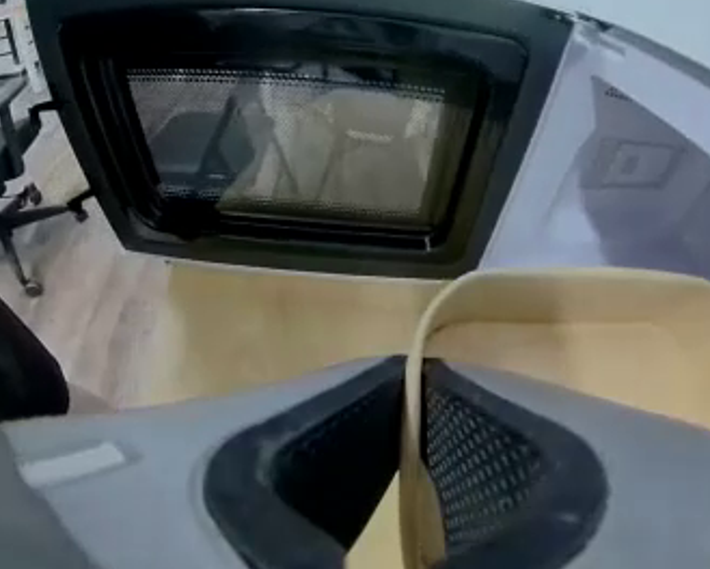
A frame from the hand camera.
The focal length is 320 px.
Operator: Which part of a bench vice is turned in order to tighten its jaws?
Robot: The handle of its screw
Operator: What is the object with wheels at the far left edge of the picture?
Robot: An office chair
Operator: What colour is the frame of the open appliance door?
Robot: The frame of the open appliance door is black.
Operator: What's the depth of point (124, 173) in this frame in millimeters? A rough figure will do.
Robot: 233
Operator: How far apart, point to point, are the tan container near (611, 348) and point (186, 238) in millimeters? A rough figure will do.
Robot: 334
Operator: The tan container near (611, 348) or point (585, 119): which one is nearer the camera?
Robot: tan container near (611, 348)
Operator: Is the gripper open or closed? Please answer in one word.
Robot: Closed
